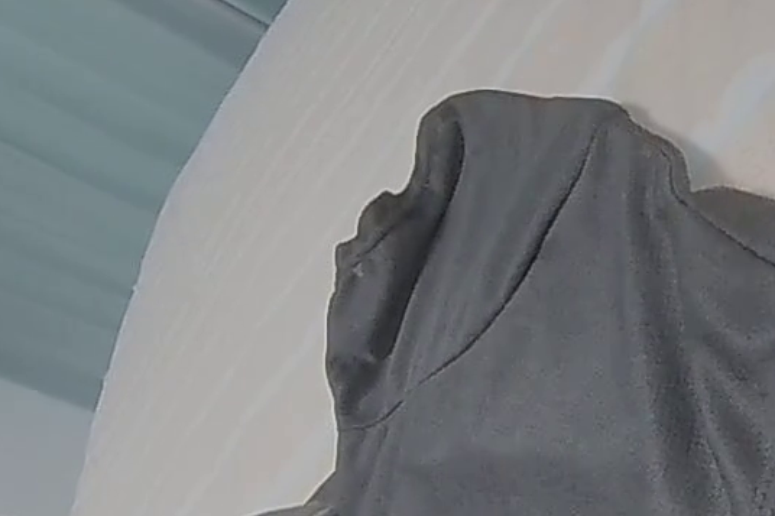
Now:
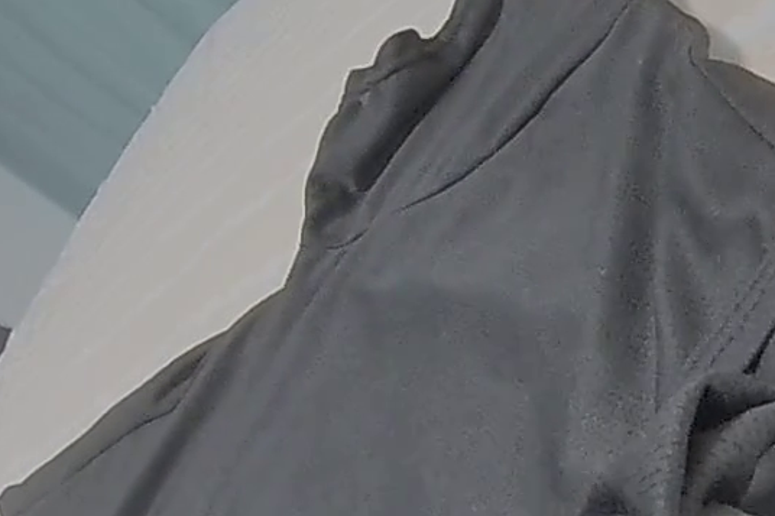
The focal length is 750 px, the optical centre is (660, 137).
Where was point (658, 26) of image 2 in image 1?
[631, 155]
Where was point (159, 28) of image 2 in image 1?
[118, 203]
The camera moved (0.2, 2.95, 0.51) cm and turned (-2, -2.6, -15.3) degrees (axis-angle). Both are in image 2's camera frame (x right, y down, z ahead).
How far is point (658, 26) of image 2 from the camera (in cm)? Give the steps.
Match in image 1: (631, 155)
Lens distortion: small
Without the rotation = (631, 155) rotated by (2, 2.6, 15.3) degrees = (664, 125)
Parallax in y = 125 - 26 = 99 px
Pixels from centre = 125 - 137 = -12 px
Depth = (focal length * move down - pixels from centre * move ahead) / parallax = (750 * 2.95 - (-12) * 0.51) / 99 = (2212.5 - (-6.12)) / 99 = 2218.62 / 99 = 22.4 cm
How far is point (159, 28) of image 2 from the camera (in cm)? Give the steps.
Match in image 1: (118, 203)
Lens distortion: too large to triangulate
Estimated depth: about 173.5 cm
